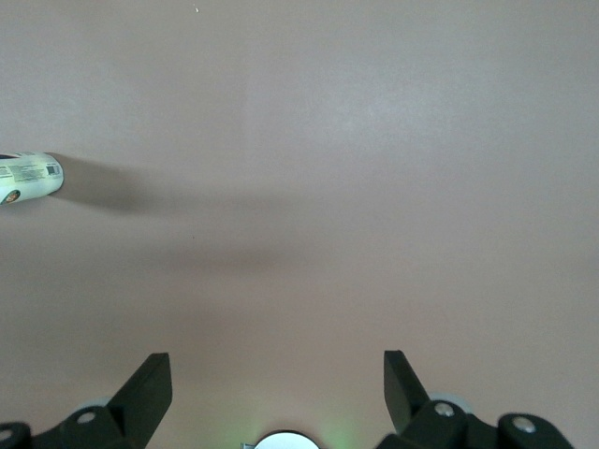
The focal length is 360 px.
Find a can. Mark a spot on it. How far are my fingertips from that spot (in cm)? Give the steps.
Where the fingertips would meet: at (277, 357), depth ≈ 16.4 cm
Can: at (28, 179), depth ≈ 53.3 cm
Forward = object depth - fingertip depth = 53.3 - 16.4 = 36.9 cm
Right of the fingertips ≈ -39.5 cm
Down from the fingertips ≈ -13.0 cm
Straight-line distance = sqrt(forward^2 + right^2 + down^2) = sqrt(36.9^2 + (-39.5)^2 + (-13.0)^2) = 55.6 cm
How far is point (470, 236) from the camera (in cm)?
62.2
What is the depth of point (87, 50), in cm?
57.4
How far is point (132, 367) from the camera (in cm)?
69.1
